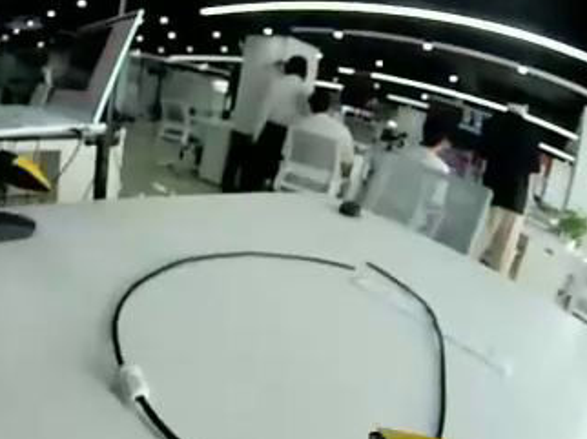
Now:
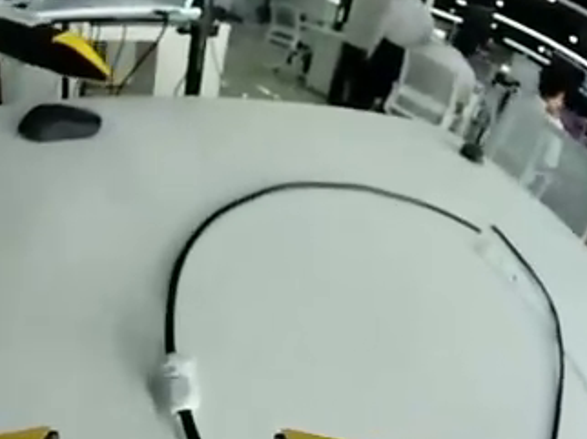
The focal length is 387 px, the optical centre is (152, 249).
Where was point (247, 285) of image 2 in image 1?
[167, 325]
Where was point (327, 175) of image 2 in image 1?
[218, 248]
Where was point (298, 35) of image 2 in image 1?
[188, 129]
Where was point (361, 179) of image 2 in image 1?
[247, 246]
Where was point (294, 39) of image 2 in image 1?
[184, 133]
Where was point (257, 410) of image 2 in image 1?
[191, 395]
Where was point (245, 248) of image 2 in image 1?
[161, 303]
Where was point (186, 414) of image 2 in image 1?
[141, 399]
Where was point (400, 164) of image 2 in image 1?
[281, 230]
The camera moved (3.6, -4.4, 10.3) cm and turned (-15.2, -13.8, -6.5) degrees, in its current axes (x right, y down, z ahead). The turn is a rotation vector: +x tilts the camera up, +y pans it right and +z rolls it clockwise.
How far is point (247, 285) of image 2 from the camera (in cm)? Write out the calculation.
Match in image 1: (167, 325)
Lens distortion: small
With the camera's turn undone = (167, 325) rotated by (15.2, 13.8, 6.5) degrees = (259, 229)
Parallax in y = 229 - 285 = -56 px
Pixels from centre = 229 - 249 = -20 px
Depth = (focal length * move down - pixels from centre * move ahead) / parallax = (387 * (-4.4) - (-20) * 10.3) / (-56) = (-1702.8 - (-206)) / (-56) = -1496.8 / (-56) = 26.7 cm
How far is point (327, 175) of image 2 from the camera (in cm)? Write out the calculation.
Match in image 1: (218, 248)
Lens distortion: too large to triangulate
Depth ~ 43.6 cm
